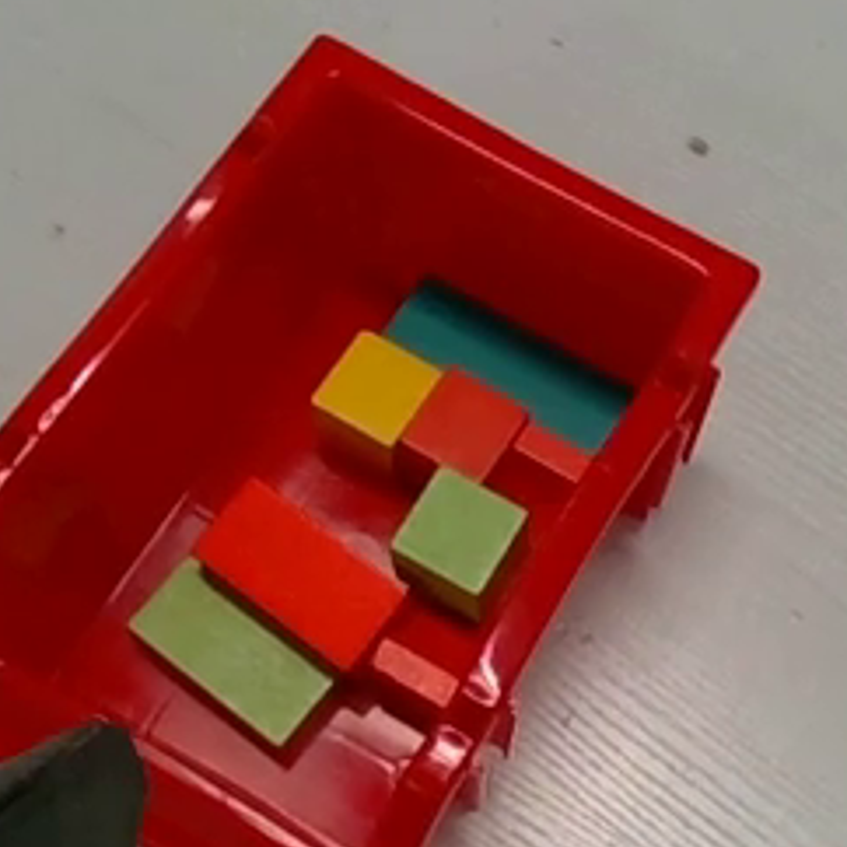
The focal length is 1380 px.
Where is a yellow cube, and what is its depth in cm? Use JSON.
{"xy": [379, 386], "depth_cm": 34.7}
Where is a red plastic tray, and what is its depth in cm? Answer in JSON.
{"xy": [113, 432], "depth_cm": 30.9}
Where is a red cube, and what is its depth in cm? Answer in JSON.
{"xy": [467, 425], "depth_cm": 34.6}
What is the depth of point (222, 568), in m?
0.33
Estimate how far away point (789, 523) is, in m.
0.37
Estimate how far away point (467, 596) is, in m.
0.33
